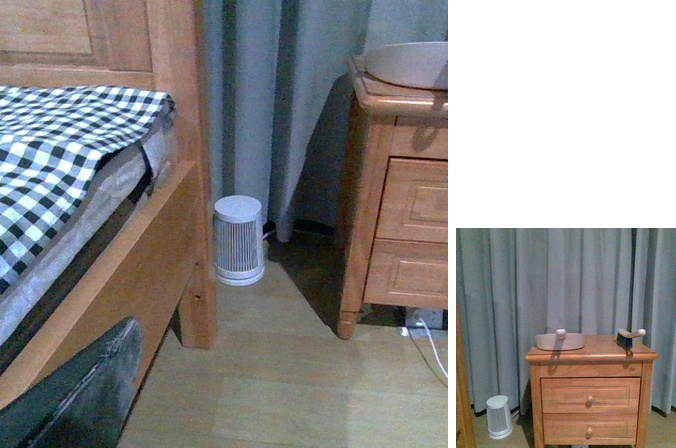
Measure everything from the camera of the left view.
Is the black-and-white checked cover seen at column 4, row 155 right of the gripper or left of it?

left

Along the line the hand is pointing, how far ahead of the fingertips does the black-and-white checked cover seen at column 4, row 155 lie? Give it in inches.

approximately 10.7 inches

